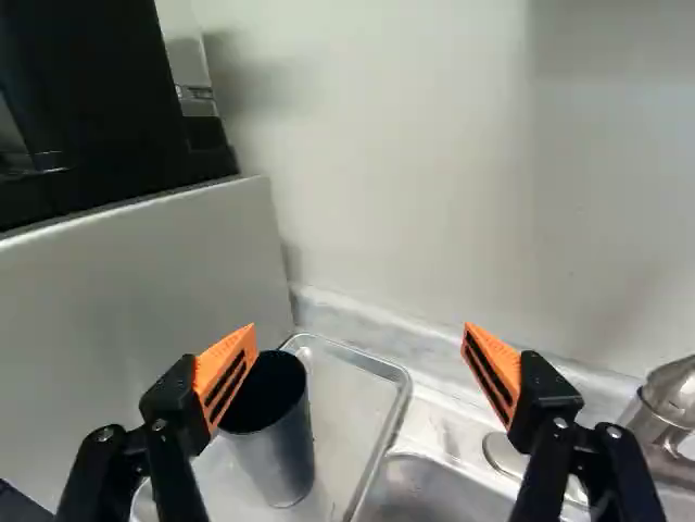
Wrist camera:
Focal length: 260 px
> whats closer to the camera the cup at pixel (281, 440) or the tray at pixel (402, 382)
The cup.
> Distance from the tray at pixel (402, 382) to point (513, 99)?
0.40m.
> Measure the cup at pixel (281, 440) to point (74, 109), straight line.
0.33m.
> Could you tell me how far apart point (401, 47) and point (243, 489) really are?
0.55m.
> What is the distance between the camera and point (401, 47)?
0.29m.
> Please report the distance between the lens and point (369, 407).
0.40m.
